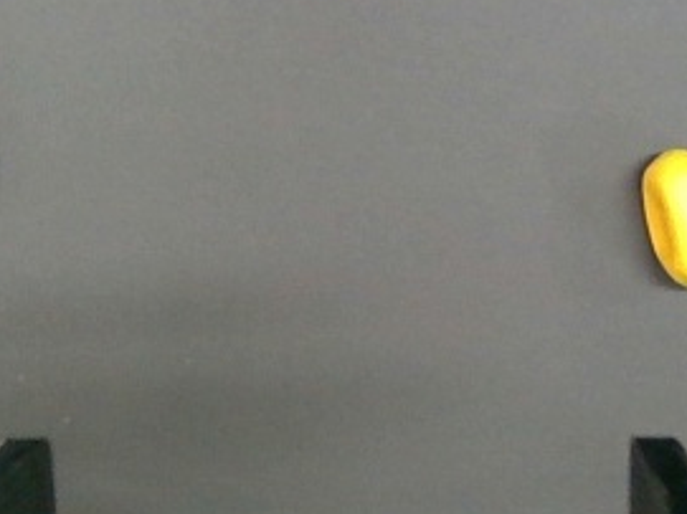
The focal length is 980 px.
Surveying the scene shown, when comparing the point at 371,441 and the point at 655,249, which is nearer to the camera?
the point at 655,249

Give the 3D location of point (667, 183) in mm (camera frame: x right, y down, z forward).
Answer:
(183, -41, 542)

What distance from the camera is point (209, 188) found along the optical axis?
59.3 cm

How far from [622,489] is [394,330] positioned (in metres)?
0.176

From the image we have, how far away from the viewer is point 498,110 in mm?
571

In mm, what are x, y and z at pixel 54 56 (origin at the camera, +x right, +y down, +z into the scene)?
(-171, -119, 578)

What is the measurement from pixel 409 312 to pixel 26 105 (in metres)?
0.262

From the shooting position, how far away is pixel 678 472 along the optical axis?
12.6 cm

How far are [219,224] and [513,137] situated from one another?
0.184 meters

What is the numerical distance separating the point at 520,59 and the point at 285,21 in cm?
14.1

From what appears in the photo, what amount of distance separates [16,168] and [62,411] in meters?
0.155

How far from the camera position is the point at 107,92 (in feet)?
1.907

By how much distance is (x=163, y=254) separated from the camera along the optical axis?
0.604 meters

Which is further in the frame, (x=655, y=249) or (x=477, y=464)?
(x=477, y=464)

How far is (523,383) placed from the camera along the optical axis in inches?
24.13

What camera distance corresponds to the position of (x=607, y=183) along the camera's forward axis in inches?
22.78

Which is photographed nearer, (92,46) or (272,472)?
(92,46)

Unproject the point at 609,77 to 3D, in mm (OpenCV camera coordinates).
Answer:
(157, -106, 563)

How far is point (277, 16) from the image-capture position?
564 millimetres

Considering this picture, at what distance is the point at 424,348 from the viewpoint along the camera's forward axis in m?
0.611
